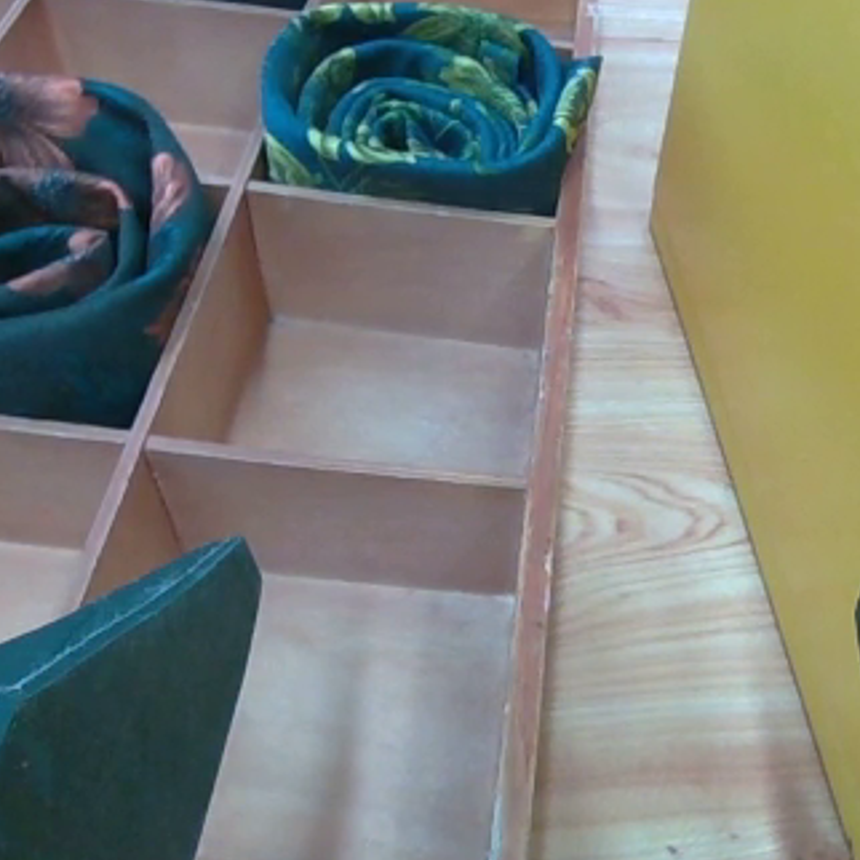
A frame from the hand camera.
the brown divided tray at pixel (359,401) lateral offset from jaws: left: 5.7 cm
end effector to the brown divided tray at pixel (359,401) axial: 11.2 cm
